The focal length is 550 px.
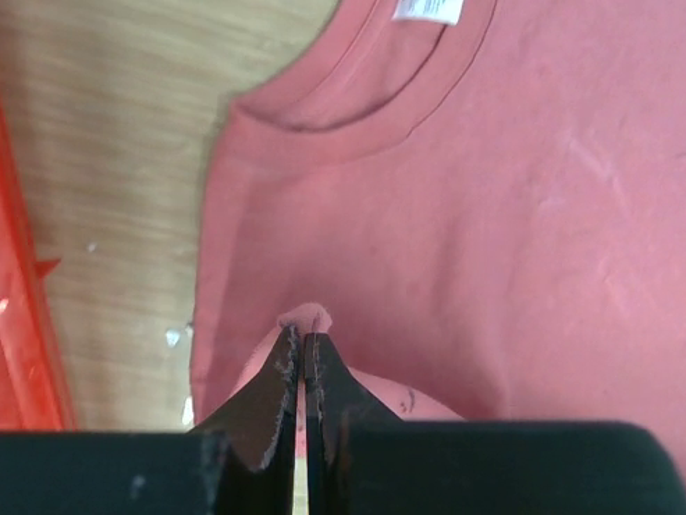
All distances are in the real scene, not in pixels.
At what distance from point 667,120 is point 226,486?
1.151 feet

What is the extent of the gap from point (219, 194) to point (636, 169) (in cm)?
23.6

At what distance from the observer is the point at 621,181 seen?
1.048 ft

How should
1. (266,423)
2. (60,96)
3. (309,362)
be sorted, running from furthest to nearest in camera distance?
(60,96)
(309,362)
(266,423)

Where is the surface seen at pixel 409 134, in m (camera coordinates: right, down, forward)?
(0.034, -0.063, 0.284)

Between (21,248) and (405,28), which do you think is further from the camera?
(405,28)

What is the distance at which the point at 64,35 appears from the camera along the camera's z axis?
0.776 feet

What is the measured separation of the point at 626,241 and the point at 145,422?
0.292m

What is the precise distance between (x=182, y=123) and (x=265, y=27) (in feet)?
0.193

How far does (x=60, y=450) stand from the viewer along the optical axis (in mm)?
31

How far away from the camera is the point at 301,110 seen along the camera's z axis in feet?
0.879

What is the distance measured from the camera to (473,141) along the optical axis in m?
0.293

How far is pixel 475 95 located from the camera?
288 millimetres

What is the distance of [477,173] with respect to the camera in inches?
11.68

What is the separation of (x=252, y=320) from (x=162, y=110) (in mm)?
112

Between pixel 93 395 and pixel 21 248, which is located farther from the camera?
pixel 93 395

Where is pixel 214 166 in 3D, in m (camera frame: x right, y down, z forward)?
(-0.062, -0.044, 0.262)

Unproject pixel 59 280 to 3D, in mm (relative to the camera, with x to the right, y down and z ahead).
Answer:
(-136, 11, 255)

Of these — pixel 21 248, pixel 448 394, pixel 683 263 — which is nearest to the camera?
pixel 21 248

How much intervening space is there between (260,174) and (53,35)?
4.28 inches

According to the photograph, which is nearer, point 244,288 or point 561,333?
point 244,288

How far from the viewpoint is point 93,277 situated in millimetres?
259

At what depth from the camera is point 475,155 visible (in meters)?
0.294
